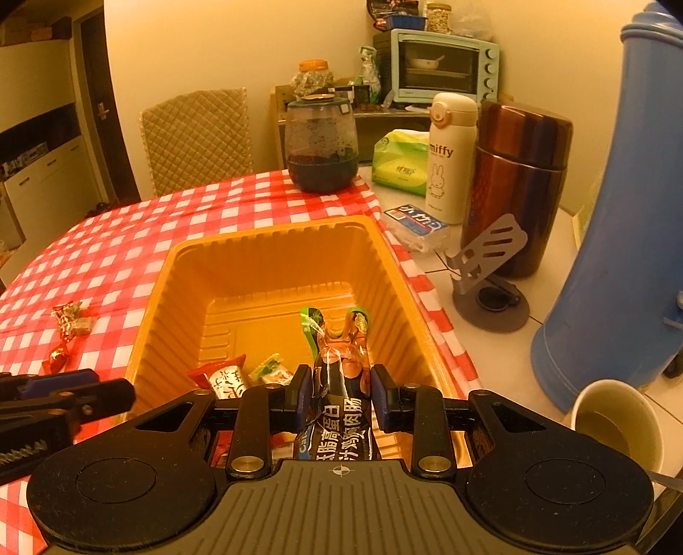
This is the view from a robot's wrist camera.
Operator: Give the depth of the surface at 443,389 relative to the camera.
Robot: Depth: 171 millimeters.
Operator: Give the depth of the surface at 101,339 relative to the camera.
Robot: Depth: 294 millimeters.
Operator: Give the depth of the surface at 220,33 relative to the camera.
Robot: Depth: 922 millimeters.
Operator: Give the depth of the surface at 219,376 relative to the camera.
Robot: Depth: 222 millimeters.
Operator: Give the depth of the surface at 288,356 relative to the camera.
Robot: Depth: 278 millimeters.
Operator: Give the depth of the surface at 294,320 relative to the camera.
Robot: Depth: 310 millimeters.
